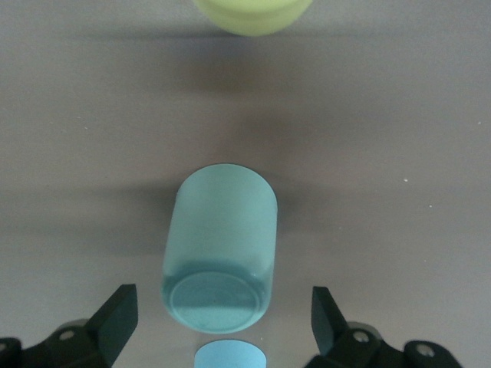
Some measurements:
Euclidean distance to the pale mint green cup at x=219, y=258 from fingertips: 4 cm
